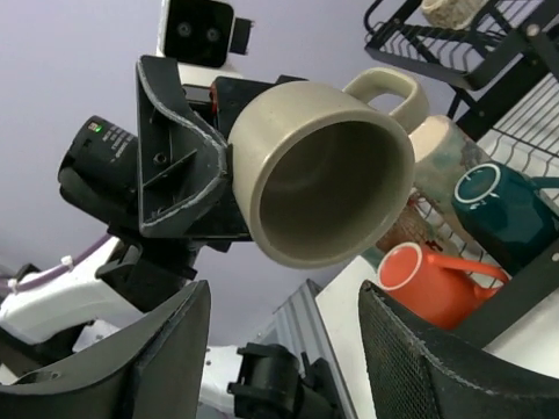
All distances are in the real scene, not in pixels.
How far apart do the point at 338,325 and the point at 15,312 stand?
1.405ft

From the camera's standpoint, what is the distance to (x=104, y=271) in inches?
15.28

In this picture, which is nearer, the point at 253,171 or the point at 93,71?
the point at 253,171

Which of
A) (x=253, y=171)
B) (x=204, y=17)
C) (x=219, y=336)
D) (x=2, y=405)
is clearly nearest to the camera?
(x=2, y=405)

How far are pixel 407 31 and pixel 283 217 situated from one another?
0.45 metres

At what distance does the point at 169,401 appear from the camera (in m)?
0.10

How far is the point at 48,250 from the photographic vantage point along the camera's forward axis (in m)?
0.75

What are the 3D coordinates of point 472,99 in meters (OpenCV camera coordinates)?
(0.266, -0.152, 0.628)

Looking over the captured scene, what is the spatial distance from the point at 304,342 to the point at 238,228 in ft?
1.65

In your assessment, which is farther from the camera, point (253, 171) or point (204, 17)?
point (204, 17)

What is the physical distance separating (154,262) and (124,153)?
9.7 cm

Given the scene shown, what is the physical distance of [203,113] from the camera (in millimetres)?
276

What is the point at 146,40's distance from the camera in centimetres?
64.4

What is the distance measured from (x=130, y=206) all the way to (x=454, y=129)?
1.086 feet

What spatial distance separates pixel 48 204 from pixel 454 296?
0.61 meters

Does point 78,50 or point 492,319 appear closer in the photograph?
point 492,319

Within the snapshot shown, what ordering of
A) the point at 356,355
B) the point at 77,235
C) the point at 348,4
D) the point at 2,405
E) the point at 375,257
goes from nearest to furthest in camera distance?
the point at 2,405 < the point at 375,257 < the point at 356,355 < the point at 348,4 < the point at 77,235

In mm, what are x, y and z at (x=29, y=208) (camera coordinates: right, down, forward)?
(-395, -2, 722)

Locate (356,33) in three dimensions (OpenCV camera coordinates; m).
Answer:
(0.113, -0.258, 0.674)

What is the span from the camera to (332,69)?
0.69 metres

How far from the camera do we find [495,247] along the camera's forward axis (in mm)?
428

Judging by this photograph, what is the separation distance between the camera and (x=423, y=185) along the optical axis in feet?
1.61

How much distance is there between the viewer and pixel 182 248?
1.207 feet
